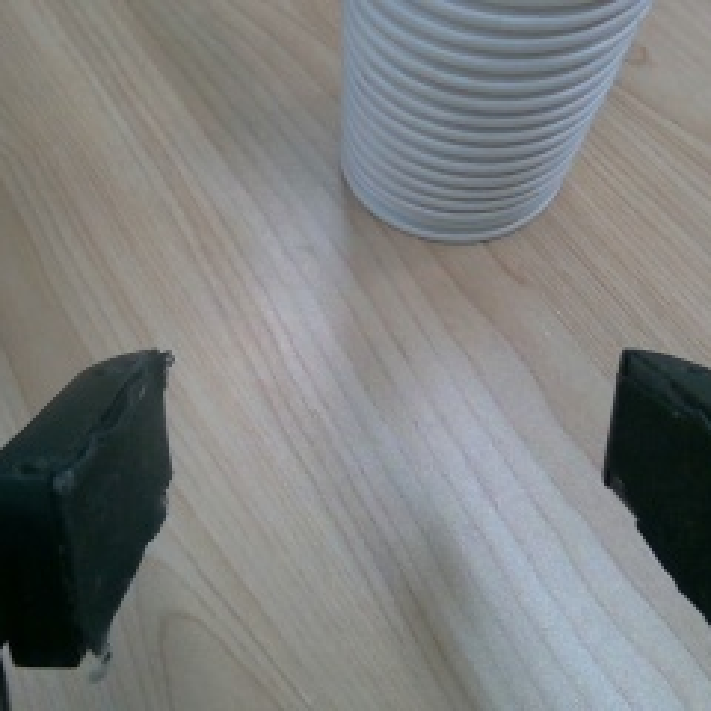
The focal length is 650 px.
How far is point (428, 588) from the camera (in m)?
0.156
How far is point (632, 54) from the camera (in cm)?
22.7
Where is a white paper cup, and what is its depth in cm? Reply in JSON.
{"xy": [478, 78], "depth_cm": 13.8}
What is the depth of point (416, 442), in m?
0.170
